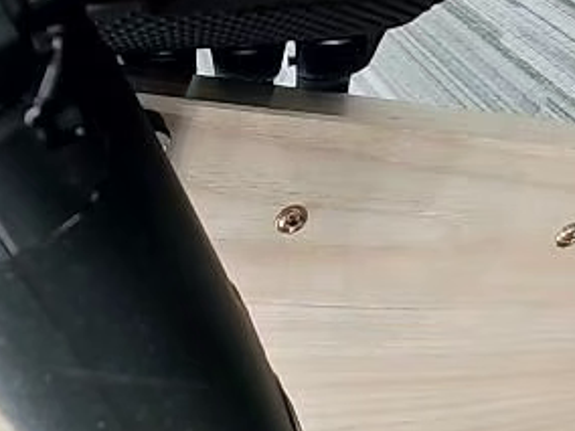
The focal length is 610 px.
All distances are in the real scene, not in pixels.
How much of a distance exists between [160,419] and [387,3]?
0.176 ft

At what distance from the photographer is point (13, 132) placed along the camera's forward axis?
4.9 cm

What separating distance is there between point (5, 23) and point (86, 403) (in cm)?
3.7

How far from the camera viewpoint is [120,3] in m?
0.061

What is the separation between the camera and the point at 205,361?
63 millimetres

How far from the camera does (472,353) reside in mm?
212

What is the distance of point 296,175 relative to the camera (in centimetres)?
13.8

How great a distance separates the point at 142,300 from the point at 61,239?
0.010m

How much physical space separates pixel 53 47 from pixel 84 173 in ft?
0.038

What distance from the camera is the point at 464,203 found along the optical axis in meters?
0.164

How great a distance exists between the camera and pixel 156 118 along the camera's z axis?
0.381ft

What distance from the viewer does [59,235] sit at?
0.170 ft

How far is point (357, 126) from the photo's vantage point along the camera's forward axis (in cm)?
13.6

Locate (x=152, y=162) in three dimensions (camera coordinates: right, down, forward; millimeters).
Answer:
(-13, -5, 60)

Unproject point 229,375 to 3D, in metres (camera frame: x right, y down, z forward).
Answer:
(-0.006, 0.017, 0.065)

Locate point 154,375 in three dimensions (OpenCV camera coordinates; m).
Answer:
(-0.013, 0.016, 0.059)

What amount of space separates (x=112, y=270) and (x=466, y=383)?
190 mm
